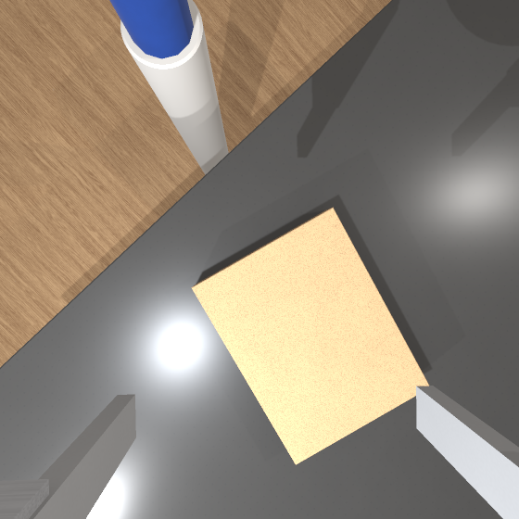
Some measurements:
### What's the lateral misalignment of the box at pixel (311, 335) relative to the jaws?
Right: 60 mm

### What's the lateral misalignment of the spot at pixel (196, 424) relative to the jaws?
Left: 77 mm

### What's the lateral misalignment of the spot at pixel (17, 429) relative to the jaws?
Left: 294 mm

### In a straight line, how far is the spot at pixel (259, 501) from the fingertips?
373 mm

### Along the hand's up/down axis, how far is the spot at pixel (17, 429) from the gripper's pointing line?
Down: 153 mm

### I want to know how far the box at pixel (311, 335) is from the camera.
357 mm

